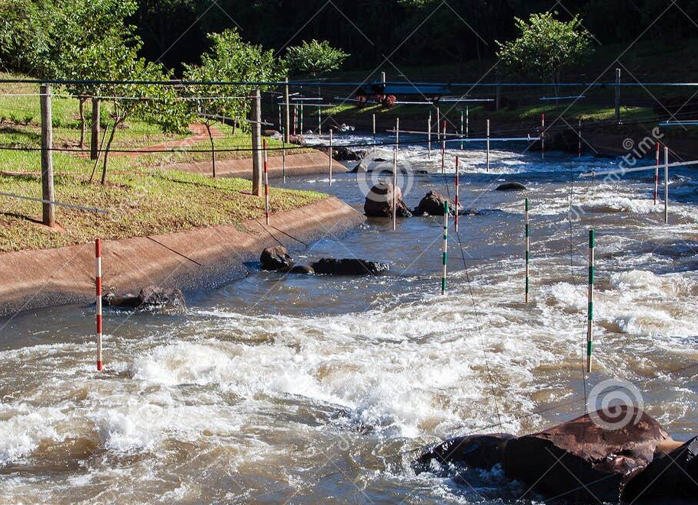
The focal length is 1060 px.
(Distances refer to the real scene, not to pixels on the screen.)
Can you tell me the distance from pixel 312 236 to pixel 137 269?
7575 millimetres

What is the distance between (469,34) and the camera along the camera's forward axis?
7663 cm

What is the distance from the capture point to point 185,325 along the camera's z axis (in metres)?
17.1

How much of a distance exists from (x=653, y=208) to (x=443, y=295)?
14.5m

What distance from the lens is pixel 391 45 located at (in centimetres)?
8076

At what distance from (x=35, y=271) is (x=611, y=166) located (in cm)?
3249

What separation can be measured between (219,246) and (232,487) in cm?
1273

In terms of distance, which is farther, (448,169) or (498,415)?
(448,169)

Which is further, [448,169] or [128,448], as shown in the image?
[448,169]

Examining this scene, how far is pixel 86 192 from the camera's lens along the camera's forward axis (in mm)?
23143

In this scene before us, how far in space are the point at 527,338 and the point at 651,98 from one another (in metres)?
41.2

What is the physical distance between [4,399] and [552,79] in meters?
51.2

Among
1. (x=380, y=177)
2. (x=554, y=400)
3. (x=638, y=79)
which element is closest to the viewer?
(x=554, y=400)

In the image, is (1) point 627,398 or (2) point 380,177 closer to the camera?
(1) point 627,398

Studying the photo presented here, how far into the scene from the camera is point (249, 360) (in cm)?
1487

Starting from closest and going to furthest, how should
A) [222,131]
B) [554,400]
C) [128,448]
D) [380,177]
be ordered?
[128,448] → [554,400] → [380,177] → [222,131]

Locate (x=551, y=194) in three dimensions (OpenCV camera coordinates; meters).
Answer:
(6.99, -1.99, 37.37)

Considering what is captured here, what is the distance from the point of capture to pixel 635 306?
19.2m

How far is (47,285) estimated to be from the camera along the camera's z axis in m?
18.3

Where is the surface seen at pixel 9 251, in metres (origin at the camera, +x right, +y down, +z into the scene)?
(-6.04, -0.02, 18.45)

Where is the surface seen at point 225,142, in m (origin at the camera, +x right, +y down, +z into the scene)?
(-4.72, -4.18, 40.16)

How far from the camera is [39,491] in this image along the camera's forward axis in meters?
10.1

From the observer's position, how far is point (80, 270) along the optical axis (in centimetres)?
1923
